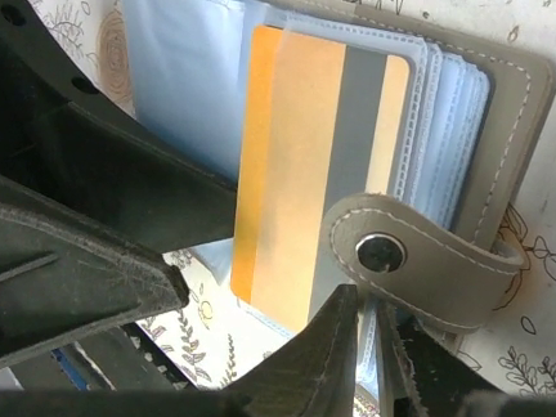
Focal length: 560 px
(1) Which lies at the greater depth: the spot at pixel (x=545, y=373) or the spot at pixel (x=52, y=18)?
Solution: The spot at pixel (x=52, y=18).
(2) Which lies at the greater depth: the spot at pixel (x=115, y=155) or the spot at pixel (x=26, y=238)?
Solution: The spot at pixel (x=115, y=155).
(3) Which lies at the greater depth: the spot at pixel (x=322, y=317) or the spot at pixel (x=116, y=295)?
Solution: The spot at pixel (x=116, y=295).
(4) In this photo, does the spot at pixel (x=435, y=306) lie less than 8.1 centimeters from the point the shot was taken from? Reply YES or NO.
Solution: NO.
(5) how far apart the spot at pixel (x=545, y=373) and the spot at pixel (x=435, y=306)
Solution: 3.0 centimeters.
